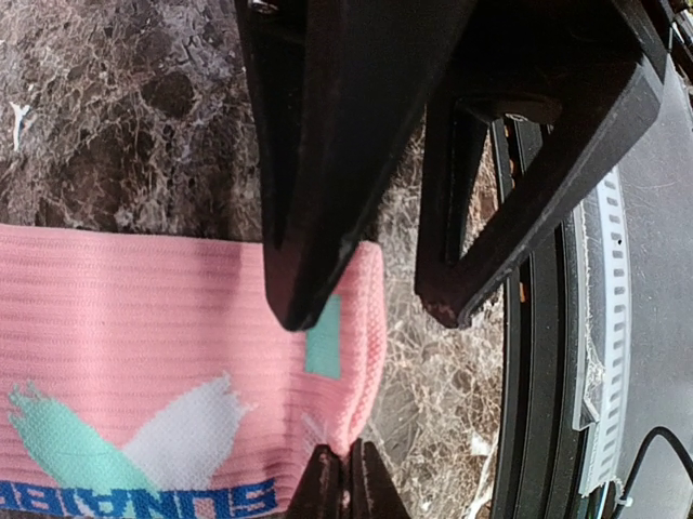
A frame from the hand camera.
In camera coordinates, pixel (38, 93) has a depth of 0.081 m.
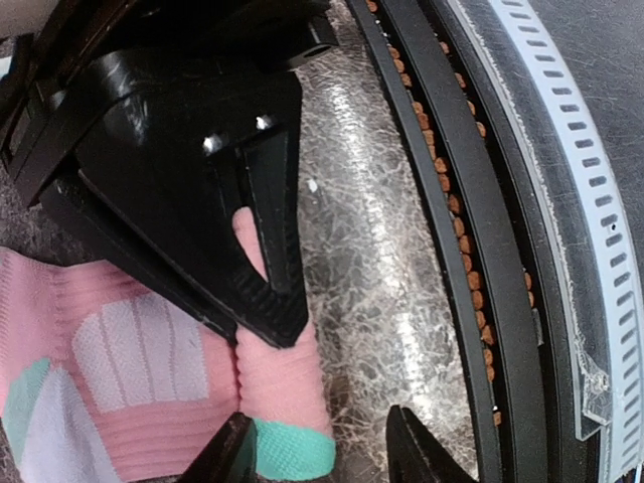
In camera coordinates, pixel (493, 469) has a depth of 0.121 m.
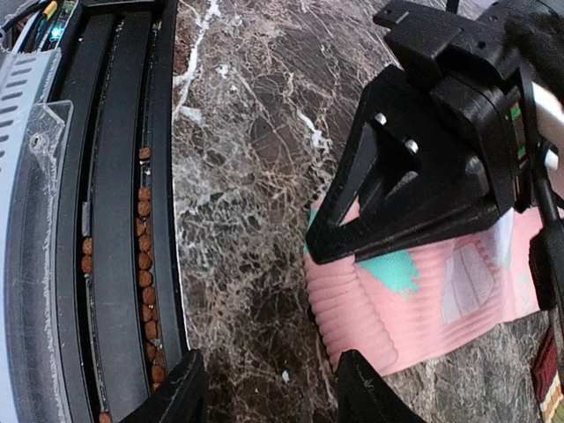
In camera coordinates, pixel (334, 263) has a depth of 0.127 m.
